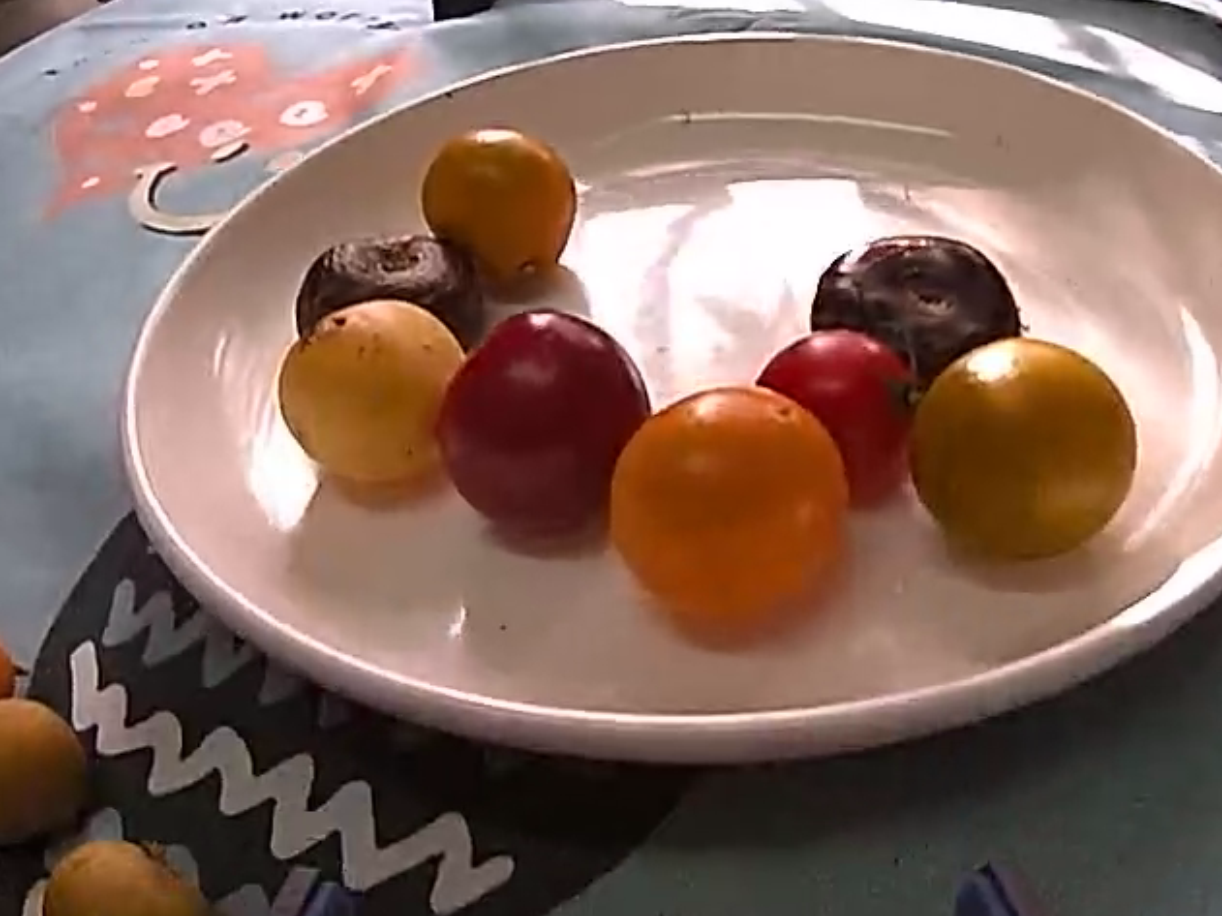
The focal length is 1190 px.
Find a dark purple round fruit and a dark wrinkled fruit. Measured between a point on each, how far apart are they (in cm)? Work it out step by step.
Dark purple round fruit: pixel (543, 401), depth ~ 20.5 cm
Dark wrinkled fruit: pixel (425, 270), depth ~ 26.1 cm
Gap in the image plane ~ 5.2 cm
Depth gap = 26.1 - 20.5 = 5.6 cm
Distance = sqrt(gap in the image plane**2 + depth gap**2) = sqrt(5.2**2 + 5.6**2) = 7.6 cm
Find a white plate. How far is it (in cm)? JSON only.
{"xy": [748, 157], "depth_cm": 32.6}
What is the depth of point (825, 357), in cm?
21.3
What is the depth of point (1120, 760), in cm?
17.9
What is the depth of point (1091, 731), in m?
0.184
